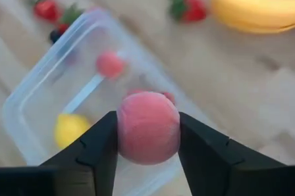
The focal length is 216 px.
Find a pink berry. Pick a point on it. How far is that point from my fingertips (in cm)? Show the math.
Where the fingertips would meet: at (151, 121), depth ~ 10.9 cm
Pink berry: at (149, 127), depth ~ 9.2 cm
Forward = object depth - fingertip depth = 9.2 - 10.9 = -1.7 cm
Right of the fingertips ~ -0.3 cm
Down from the fingertips ~ 0.0 cm
Straight-line distance = sqrt(forward**2 + right**2 + down**2) = sqrt((-1.7)**2 + (-0.3)**2 + 0.0**2) = 1.7 cm
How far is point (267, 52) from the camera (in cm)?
22.0
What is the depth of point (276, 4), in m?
0.194
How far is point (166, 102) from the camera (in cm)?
10.0
